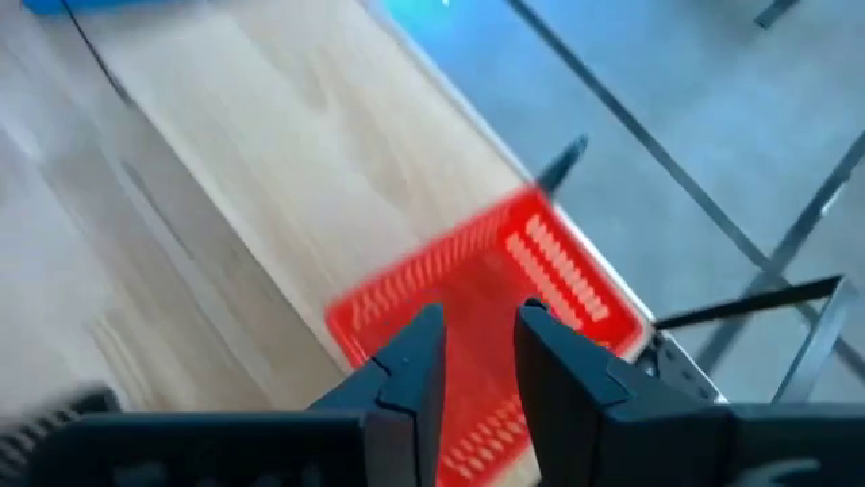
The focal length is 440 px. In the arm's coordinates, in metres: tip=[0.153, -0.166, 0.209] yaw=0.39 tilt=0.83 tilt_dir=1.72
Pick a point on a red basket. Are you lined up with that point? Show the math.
Red basket: pixel (511, 256)
Going straight down, the gripper lands at: (373, 402)
Offset right in the image ≈ 0.088 m
Offset up in the image ≈ 0.100 m
Image right, in the arm's axes = (cos(yaw), sin(yaw)) = (cos(0.39), sin(0.39)) = (0.925, 0.380)
Image up, in the arm's axes = (-sin(yaw), cos(yaw)) = (-0.380, 0.925)
Move = offset right × image right + offset up × image up = 0.088 × (0.925, 0.380) + 0.100 × (-0.380, 0.925) = (0.043, 0.126) m
New position = tip + move = (0.153, -0.166) + (0.043, 0.126) = (0.196, -0.040) m
Length of the move = √(0.043² + 0.126²) = 0.133 m
Lined up (within 0.02 m)? 0.133 ≥ 0.02, so no
